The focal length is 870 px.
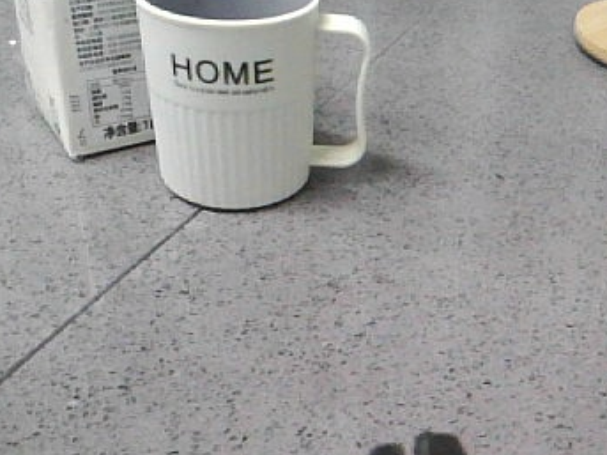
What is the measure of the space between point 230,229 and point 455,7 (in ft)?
1.14

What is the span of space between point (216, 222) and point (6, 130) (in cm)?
14.9

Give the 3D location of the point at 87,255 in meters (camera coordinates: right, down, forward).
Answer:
(-0.095, 0.013, 0.401)

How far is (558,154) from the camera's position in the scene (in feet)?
1.59

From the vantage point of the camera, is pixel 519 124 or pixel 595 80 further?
pixel 595 80

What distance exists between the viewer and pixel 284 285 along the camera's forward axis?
1.255ft

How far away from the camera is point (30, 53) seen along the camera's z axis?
484mm

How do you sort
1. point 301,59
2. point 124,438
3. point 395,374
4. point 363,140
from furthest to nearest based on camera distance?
point 363,140 → point 301,59 → point 395,374 → point 124,438

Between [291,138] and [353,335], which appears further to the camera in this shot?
[291,138]

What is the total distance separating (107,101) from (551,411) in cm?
27.4

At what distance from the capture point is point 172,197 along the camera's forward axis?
443 mm

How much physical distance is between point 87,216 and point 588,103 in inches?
12.31

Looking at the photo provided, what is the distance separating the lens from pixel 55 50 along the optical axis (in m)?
0.43

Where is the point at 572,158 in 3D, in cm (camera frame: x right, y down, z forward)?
(15.2, -3.9, 48.2)

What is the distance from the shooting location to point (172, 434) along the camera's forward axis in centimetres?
31.1

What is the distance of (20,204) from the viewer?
17.18 inches

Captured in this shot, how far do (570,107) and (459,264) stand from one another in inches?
7.65

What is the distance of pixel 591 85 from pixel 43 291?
0.37 m

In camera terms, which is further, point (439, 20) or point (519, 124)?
point (439, 20)

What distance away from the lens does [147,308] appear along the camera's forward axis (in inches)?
14.52

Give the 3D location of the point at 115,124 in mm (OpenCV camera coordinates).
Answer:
(-96, -53, 470)

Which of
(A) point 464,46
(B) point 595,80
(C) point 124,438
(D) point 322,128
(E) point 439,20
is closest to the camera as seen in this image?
(C) point 124,438

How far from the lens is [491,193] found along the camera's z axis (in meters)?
0.45
